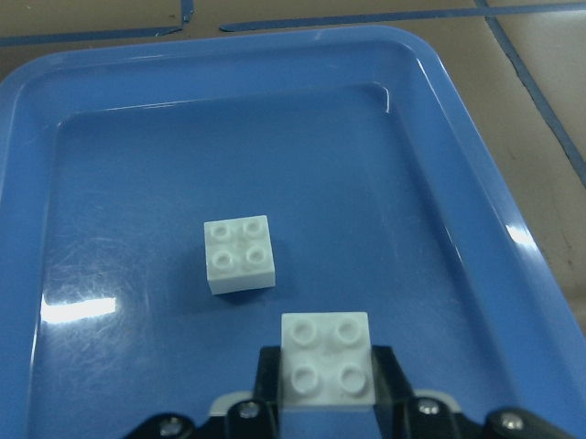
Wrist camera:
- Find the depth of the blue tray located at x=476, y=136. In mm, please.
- 235 millimetres
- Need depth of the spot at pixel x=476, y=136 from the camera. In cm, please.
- 23.5 centimetres
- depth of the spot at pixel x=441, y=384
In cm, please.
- 19.8 centimetres
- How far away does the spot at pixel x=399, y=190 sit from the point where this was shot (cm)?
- 25.2 centimetres
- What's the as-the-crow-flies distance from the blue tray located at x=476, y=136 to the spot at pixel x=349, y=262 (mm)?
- 99 millimetres
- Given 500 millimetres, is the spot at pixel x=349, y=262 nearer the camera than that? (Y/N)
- Y
